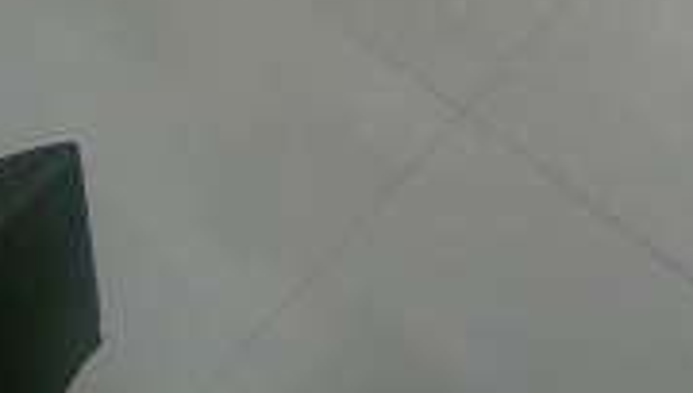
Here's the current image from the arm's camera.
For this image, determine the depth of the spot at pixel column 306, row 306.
about 194 mm
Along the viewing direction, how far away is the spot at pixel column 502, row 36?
about 214 mm
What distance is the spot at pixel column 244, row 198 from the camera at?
about 205 mm
